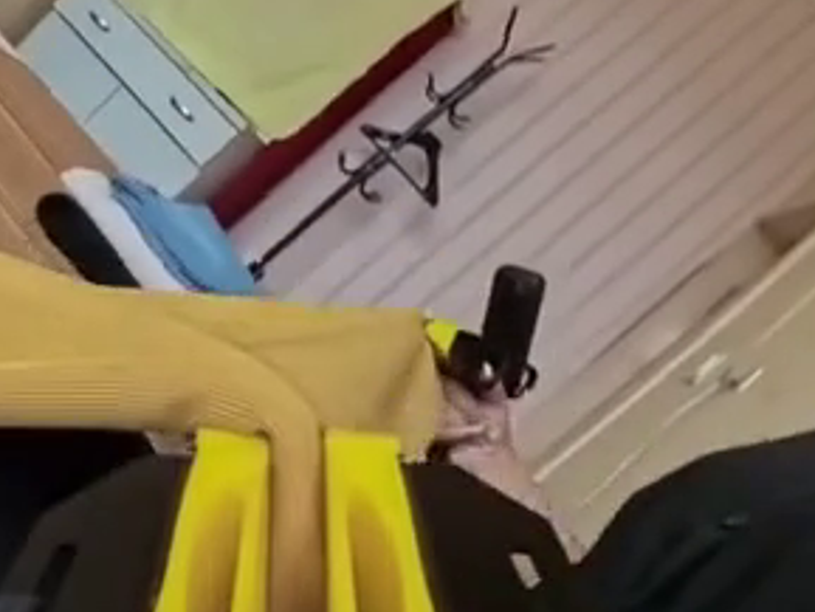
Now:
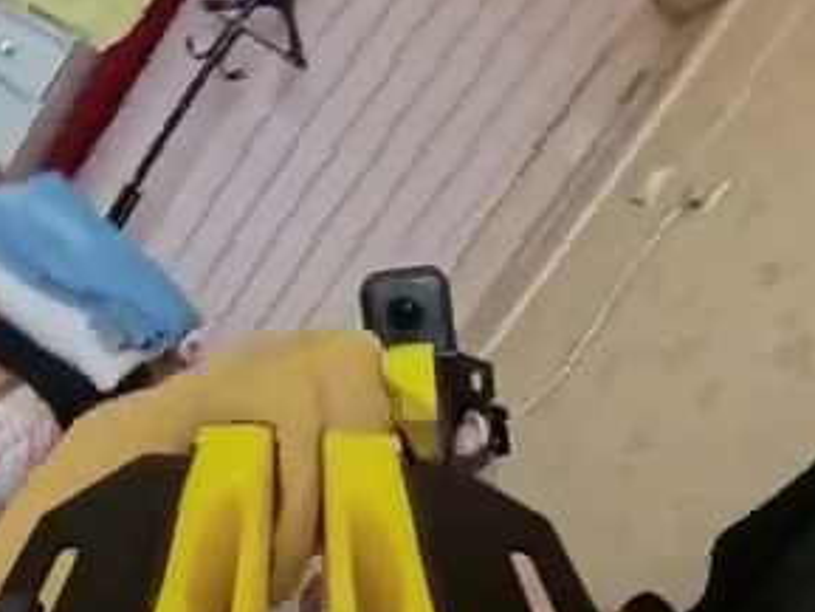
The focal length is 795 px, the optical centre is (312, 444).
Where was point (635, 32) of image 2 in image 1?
[738, 249]
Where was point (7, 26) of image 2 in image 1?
[191, 96]
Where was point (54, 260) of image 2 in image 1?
[193, 261]
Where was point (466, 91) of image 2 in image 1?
[572, 266]
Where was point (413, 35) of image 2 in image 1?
[538, 204]
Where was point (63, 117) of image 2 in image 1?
[219, 185]
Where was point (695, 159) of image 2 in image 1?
[746, 352]
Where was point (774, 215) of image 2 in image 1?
[790, 394]
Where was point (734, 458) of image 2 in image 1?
hidden
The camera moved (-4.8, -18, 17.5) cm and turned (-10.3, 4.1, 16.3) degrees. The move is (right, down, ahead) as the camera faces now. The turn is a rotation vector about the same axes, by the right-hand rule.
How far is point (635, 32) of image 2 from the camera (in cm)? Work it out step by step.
Match in image 1: (738, 249)
Lens distortion: too large to triangulate
Depth ≈ 249.8 cm
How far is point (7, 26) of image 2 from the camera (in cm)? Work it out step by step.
Match in image 1: (191, 96)
Lens distortion: too large to triangulate
Depth ≈ 214.0 cm
